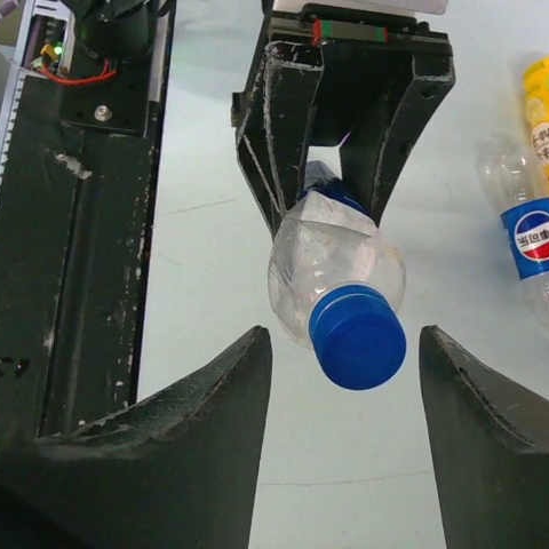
Prompt: Which horizontal direction does the blue label at pixel 532,220 take toward the blue cap at pixel 357,334 in this image, right or left?
a. left b. right
Response: a

Prompt: Image-space vertical direction needed to move the blue cap at pixel 357,334 onto the blue label at pixel 532,220: up or down?
a. down b. up
Response: b

Prompt: Imagine the robot picked up the blue cap at pixel 357,334 and placed it at the blue label at pixel 532,220. Would it have moved the object closer to the camera or farther from the camera?
a. closer b. farther
Response: b

